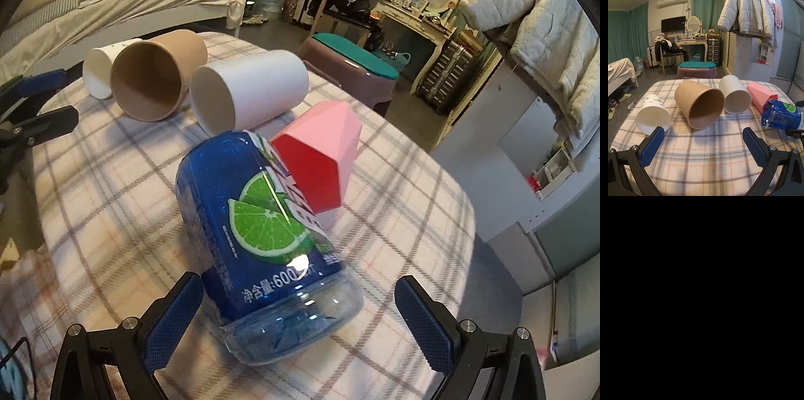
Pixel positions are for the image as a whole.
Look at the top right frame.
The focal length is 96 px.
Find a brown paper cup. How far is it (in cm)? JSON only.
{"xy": [700, 106], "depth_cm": 24.3}
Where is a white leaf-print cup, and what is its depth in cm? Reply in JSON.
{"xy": [653, 114], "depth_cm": 16.2}
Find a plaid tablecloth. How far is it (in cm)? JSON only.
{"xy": [703, 149], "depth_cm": 15.8}
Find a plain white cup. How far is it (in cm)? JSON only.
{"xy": [735, 97], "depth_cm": 20.7}
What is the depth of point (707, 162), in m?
0.137
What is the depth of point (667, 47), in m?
1.454
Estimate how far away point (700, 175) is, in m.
0.117
